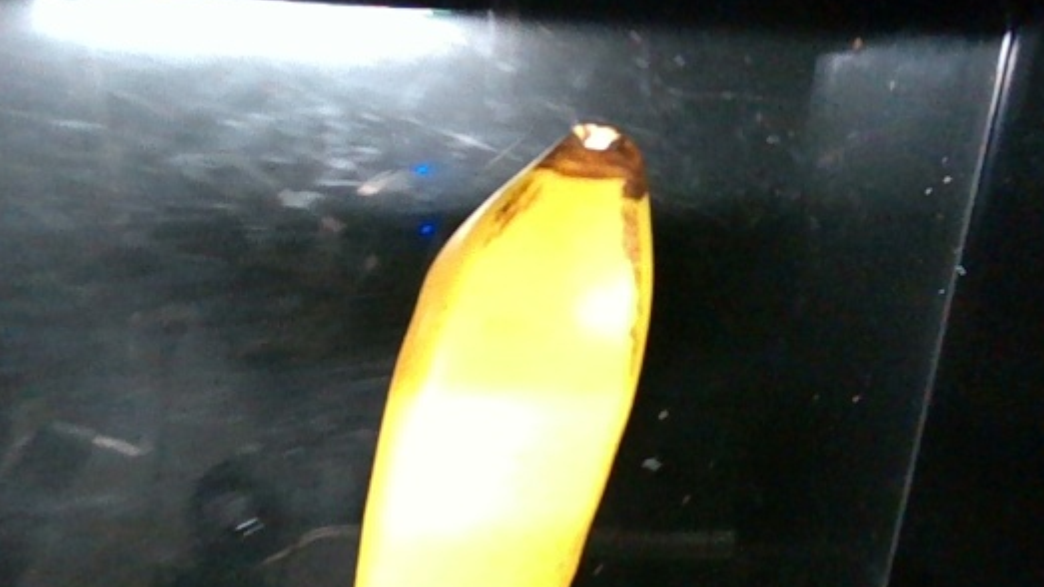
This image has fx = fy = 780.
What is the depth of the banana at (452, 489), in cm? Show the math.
Real span ≈ 3.3 cm
Endpoints: (374, 468), (590, 526)
Span in the image = √((590 − 374)² + (526 − 468)²) = 224 px
Distance from the camera = focal length × real span / span in the image = 780 × 3.3 / 224 = 11.5 cm
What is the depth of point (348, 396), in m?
0.16
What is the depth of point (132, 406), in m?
0.16
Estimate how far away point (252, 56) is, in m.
0.14
